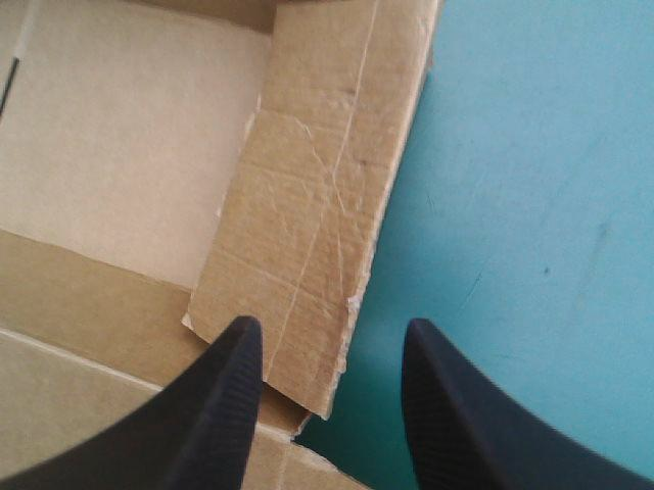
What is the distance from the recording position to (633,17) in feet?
0.93

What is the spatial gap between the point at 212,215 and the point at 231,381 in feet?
0.77

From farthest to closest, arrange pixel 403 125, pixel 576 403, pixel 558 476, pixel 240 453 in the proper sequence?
1. pixel 576 403
2. pixel 403 125
3. pixel 240 453
4. pixel 558 476

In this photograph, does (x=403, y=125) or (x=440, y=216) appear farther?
(x=440, y=216)

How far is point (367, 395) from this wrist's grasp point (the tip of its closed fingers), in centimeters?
19.3

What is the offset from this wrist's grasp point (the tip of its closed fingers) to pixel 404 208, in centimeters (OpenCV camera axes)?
(4.5, -4.0, 17.9)

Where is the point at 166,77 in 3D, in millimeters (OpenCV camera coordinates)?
(-102, -92, 324)

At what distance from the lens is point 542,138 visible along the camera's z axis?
28.9 centimetres

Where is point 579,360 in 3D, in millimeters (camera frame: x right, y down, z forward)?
(139, 77, 280)

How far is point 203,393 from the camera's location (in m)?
0.08

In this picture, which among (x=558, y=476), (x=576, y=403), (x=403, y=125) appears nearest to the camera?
(x=558, y=476)

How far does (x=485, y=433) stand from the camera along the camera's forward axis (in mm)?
74

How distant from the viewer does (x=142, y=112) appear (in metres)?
0.33

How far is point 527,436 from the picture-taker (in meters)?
0.07

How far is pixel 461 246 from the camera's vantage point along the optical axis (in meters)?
0.29

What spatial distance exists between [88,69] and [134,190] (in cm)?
8.6

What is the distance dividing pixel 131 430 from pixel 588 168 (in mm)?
280

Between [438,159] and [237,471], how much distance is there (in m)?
0.23

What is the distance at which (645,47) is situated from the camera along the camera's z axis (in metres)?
0.28

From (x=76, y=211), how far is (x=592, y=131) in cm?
31.9

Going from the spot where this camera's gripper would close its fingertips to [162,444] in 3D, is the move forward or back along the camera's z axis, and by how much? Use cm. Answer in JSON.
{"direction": "back", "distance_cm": 5.4}

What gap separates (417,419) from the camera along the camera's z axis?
10.5 cm

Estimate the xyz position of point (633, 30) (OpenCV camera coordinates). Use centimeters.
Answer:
(17.1, -10.7, 28.4)

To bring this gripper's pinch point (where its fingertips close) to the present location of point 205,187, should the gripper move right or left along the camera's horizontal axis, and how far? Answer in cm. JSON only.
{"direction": "left", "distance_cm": 7.7}

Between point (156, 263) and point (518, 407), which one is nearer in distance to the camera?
point (518, 407)

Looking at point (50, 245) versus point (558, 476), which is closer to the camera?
point (558, 476)

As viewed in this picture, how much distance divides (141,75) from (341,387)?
0.23 meters
